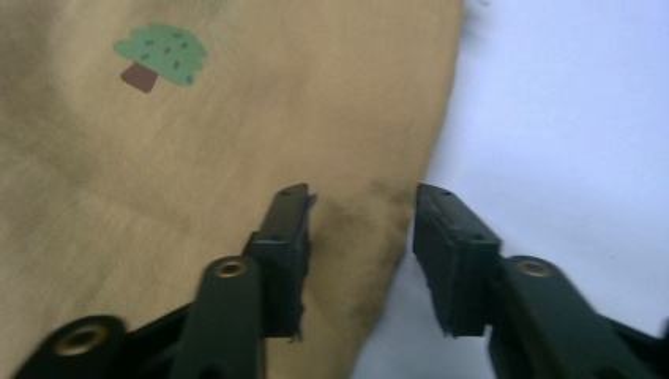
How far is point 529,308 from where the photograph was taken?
5.6 cm

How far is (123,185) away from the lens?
0.12 m

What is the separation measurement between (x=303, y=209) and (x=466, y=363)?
69 mm

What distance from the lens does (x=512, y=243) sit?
0.378 ft

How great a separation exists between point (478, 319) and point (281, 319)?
0.04 m

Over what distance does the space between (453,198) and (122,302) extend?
99 millimetres

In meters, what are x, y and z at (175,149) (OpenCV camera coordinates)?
(-0.059, -0.015, 0.127)

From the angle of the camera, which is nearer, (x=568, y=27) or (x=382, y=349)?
(x=382, y=349)

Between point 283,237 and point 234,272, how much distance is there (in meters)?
0.01

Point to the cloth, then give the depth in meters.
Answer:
[237, 158], 0.124 meters

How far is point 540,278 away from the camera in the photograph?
6.2 centimetres

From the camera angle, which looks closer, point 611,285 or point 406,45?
point 611,285

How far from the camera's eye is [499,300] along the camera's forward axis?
66 millimetres

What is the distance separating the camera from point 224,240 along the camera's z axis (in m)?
0.11

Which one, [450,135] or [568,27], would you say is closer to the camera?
[450,135]

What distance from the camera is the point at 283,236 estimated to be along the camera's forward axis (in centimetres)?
7.3

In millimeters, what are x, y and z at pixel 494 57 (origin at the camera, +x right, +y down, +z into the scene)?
(68, -56, 144)

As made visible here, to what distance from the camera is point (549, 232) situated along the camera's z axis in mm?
116
